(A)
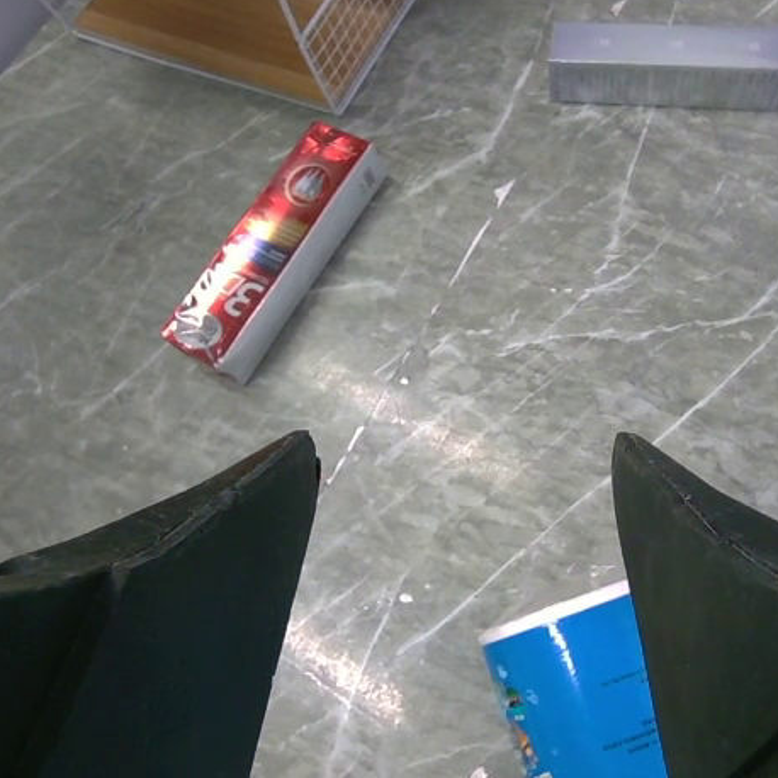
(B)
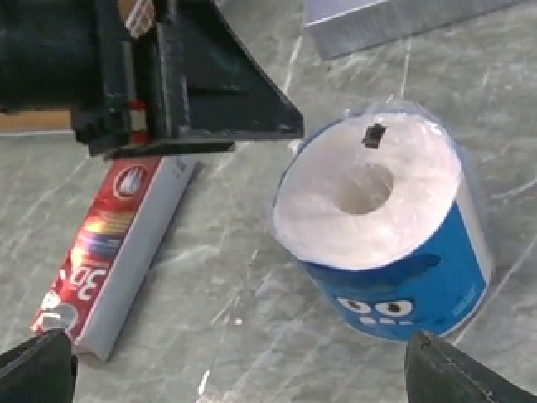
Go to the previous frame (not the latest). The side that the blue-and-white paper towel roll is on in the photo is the right.
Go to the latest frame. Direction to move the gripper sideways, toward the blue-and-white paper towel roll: right.
